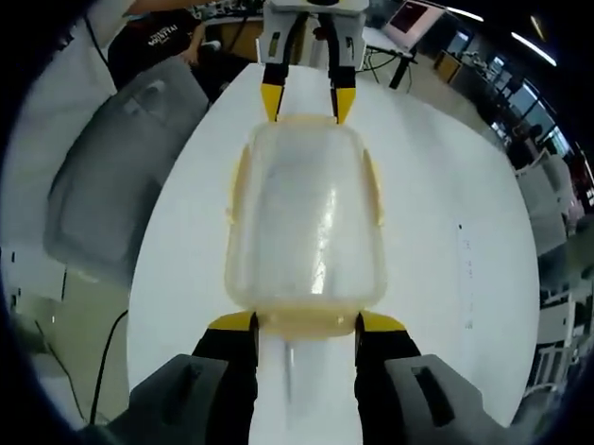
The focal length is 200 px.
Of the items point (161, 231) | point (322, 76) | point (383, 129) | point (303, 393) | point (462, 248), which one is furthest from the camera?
point (322, 76)

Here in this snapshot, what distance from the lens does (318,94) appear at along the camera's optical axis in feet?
1.422

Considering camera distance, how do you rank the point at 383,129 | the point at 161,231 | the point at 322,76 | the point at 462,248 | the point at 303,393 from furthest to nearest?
the point at 322,76, the point at 383,129, the point at 462,248, the point at 161,231, the point at 303,393

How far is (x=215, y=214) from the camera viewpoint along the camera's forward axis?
0.931 feet

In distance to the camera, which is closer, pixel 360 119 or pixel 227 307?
pixel 227 307

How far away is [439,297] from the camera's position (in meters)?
0.259

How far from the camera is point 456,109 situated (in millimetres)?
2235

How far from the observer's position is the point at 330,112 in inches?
15.88

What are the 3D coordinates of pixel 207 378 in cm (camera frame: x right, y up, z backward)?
(-3.0, -5.1, -4.6)

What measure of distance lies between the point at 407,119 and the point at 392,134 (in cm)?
12.3

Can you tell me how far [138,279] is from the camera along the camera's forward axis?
231mm

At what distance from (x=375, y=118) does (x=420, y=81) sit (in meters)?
3.598

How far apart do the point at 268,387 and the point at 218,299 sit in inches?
5.53

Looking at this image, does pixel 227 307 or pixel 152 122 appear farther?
pixel 152 122

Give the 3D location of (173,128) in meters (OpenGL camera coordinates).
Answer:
(-0.257, 0.195, -0.321)

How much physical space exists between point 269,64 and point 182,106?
30.4cm

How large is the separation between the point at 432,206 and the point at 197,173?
17.41 inches

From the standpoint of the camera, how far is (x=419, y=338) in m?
0.231

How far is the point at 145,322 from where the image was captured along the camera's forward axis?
0.207 metres

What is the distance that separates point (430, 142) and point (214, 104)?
557mm

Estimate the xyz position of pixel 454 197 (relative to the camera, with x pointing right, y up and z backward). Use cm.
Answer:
(35.7, 5.8, -34.8)

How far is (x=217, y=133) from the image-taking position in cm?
35.0

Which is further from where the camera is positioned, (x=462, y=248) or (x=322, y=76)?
(x=322, y=76)
